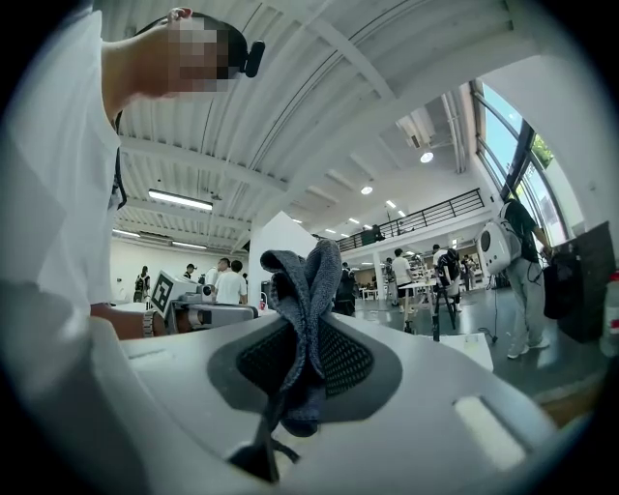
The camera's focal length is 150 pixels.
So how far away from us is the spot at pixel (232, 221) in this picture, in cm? 359 cm
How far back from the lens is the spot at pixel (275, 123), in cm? 139 cm
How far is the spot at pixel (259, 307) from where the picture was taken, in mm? 2780 mm
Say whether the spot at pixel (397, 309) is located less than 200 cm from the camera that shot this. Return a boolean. false
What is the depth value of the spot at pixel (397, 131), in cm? 410 cm
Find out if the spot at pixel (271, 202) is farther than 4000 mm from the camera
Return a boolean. false
